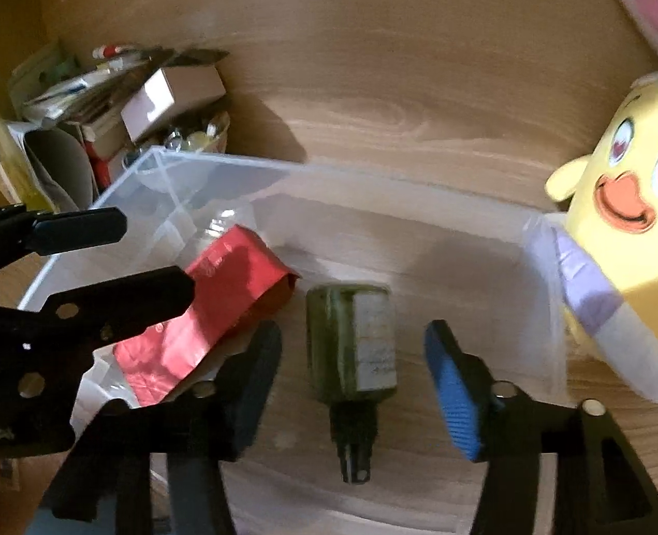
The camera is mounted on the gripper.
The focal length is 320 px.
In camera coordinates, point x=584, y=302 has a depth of 0.109 m.
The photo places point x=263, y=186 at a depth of 0.183 m.
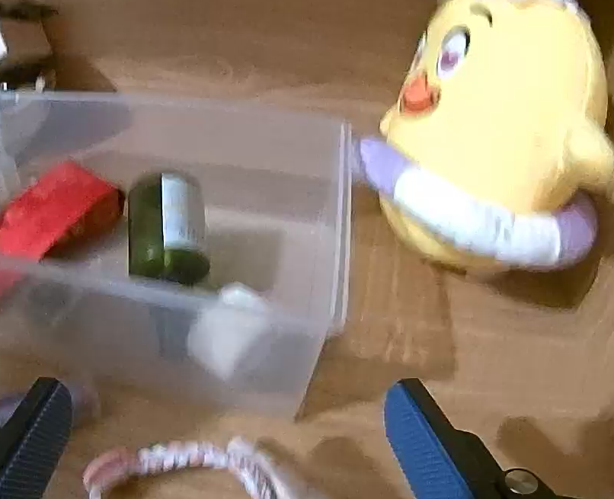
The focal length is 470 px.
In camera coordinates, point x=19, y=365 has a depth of 0.198 m.
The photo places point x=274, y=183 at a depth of 0.303 m.
